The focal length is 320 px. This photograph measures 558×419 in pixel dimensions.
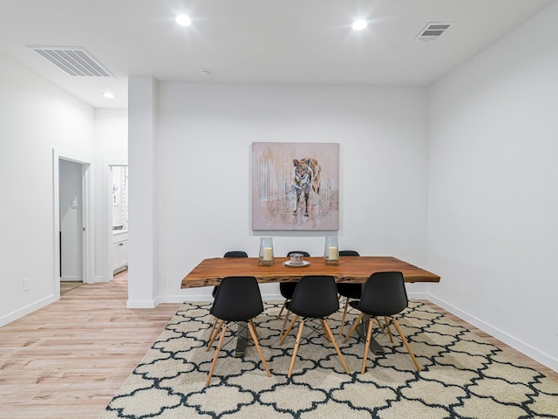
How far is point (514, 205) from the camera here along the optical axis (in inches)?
114

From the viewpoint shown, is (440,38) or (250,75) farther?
(250,75)

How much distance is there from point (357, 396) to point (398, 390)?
313mm

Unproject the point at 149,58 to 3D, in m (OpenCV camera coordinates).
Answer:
(-1.41, -1.64, 3.45)

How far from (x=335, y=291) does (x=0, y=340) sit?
3172 mm

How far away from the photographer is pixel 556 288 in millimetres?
2504

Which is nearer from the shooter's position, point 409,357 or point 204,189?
point 409,357

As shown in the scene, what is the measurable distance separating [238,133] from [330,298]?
263cm

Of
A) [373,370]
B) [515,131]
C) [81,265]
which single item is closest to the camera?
[373,370]

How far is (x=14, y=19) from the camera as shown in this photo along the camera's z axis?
271cm

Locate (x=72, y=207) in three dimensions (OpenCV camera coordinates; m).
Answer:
(-3.40, -0.04, 5.24)

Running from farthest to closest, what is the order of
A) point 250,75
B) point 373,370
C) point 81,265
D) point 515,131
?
point 81,265 > point 250,75 > point 515,131 > point 373,370

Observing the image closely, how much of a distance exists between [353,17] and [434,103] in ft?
6.89

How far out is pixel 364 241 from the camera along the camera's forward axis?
4.33 meters

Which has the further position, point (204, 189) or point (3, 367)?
point (204, 189)

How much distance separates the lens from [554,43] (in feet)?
8.29

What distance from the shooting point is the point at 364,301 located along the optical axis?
8.16ft

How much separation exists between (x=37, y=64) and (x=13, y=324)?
288cm

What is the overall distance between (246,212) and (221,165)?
711 mm

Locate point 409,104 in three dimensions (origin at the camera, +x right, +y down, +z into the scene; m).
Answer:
(1.78, -1.43, 4.34)

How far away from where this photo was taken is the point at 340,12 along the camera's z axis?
8.63 ft

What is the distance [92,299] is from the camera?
431 centimetres

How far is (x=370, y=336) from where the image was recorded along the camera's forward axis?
8.12 feet
